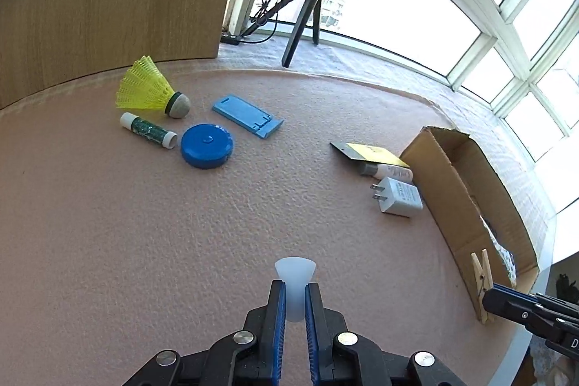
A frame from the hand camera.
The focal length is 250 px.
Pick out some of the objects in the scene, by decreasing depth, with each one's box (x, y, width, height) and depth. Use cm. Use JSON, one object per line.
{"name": "small white tube", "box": [373, 164, 40, 20], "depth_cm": 27.9}
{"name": "yellow and black card", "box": [331, 142, 78, 26], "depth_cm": 27.8}
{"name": "cardboard box", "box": [400, 127, 139, 190], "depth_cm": 24.3}
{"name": "white power adapter", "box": [371, 177, 52, 40], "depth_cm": 24.3}
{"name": "blue round lid", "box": [181, 124, 52, 45], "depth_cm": 20.7}
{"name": "green glue stick", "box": [120, 112, 57, 37], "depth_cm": 19.6}
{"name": "yellow shuttlecock", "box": [116, 56, 75, 62], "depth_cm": 18.8}
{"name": "small white tube", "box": [275, 257, 41, 65], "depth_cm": 12.3}

